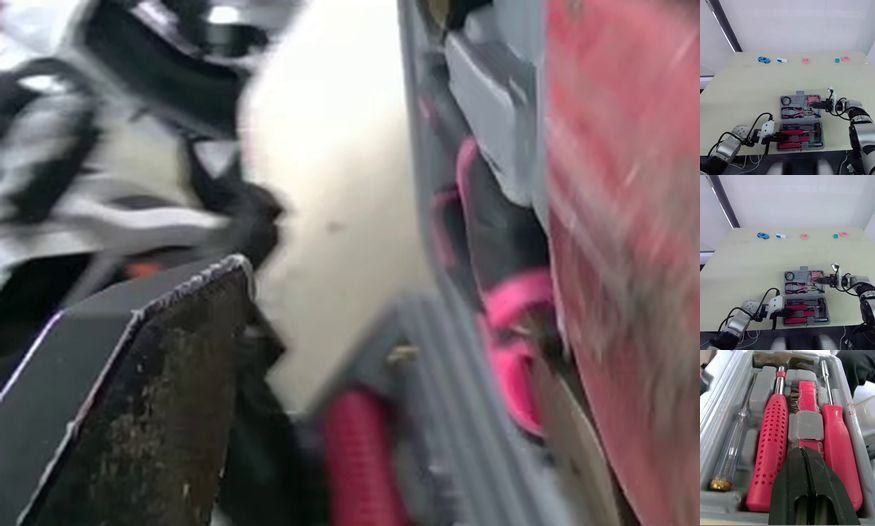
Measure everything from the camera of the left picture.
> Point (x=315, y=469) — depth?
0.266 meters
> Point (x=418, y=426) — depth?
0.220 meters
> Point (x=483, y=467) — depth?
0.176 meters
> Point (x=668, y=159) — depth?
0.070 meters
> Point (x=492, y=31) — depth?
0.164 meters
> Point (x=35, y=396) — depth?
0.068 meters
